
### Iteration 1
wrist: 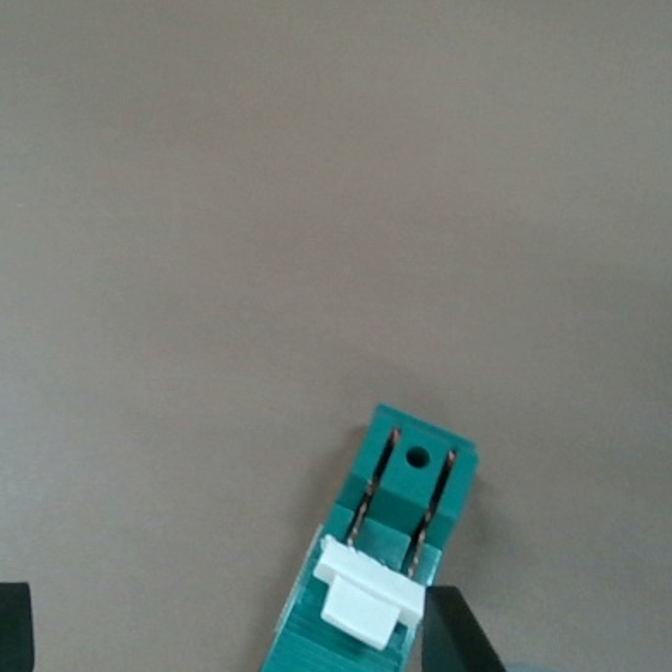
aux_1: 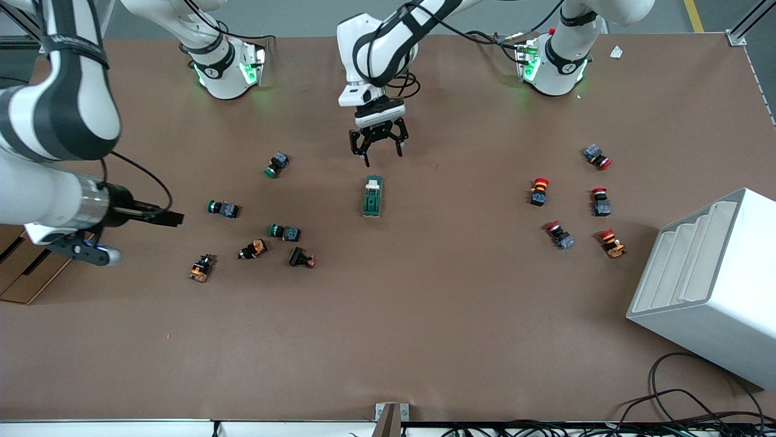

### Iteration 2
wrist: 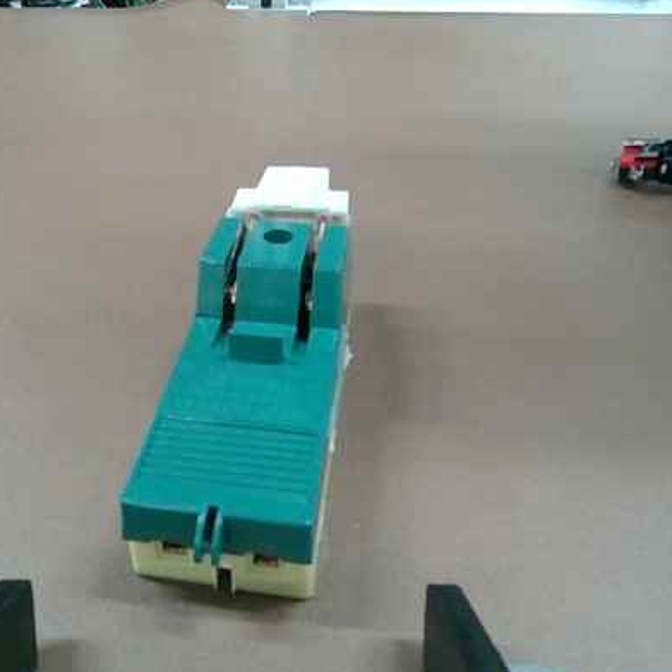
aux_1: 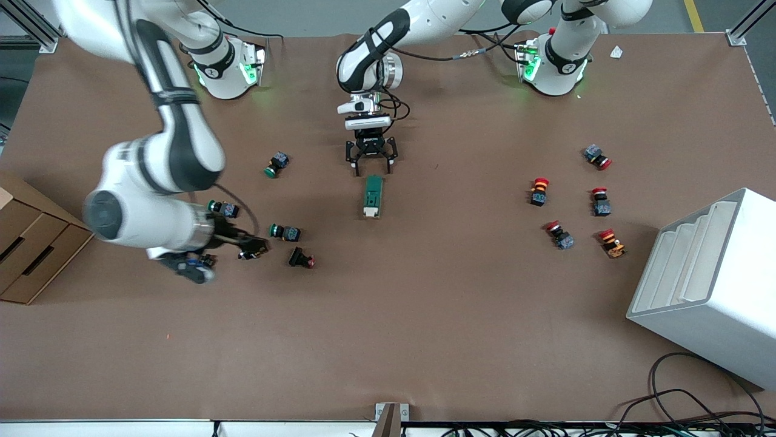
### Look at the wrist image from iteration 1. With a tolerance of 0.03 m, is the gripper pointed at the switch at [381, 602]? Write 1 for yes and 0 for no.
0

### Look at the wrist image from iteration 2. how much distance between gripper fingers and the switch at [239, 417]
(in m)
Close to 0.051 m.

